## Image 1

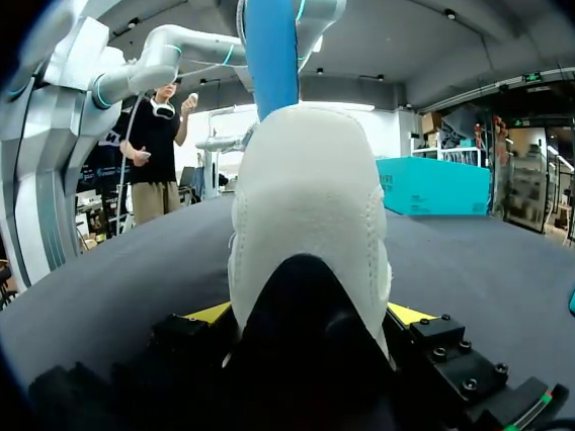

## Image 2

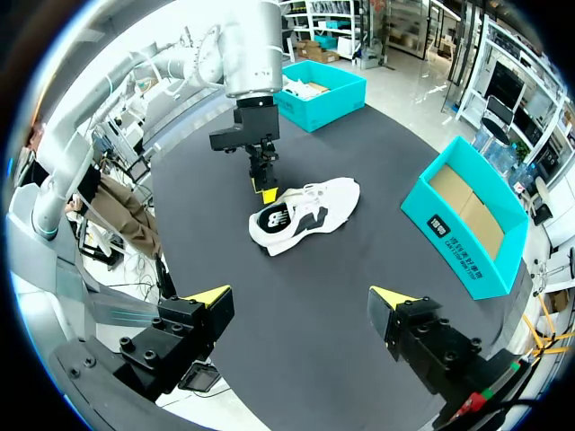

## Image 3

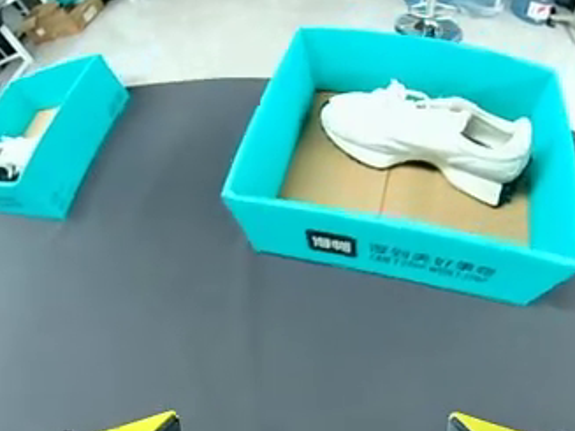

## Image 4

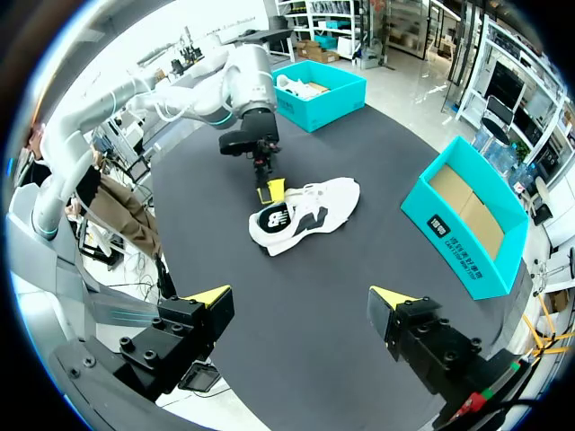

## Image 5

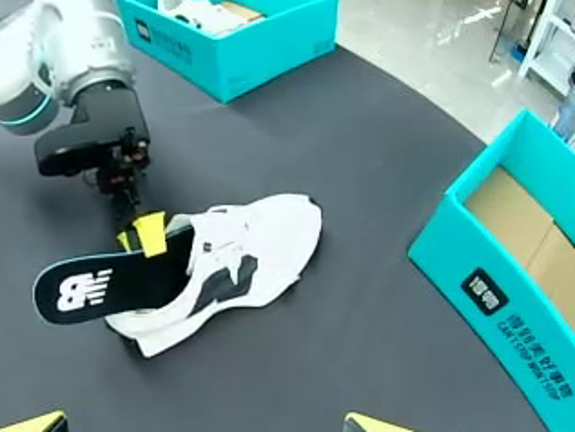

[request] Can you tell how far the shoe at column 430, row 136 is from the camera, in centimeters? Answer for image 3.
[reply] It's 42.8 cm away.
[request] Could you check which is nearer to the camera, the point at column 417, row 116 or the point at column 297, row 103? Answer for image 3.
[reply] The point at column 417, row 116 is closer to the camera.
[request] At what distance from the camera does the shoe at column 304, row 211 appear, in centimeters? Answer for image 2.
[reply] About 39.5 cm from the camera.
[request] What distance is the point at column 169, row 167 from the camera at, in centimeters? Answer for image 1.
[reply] 130.3 cm or so.
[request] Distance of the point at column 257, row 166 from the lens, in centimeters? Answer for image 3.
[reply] Around 43.5 cm.
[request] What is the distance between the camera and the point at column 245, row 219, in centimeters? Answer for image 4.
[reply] Its depth is about 51.3 cm.
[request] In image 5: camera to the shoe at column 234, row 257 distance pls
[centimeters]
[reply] 40.8 cm or so.
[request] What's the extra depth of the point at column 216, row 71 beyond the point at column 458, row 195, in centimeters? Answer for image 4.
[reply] That's about 76.2 cm.
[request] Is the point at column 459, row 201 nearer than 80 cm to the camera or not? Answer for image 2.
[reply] yep
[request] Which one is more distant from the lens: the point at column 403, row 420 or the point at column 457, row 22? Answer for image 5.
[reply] Probably the point at column 457, row 22.
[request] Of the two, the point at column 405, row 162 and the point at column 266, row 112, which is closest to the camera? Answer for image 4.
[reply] The point at column 266, row 112 is closest.
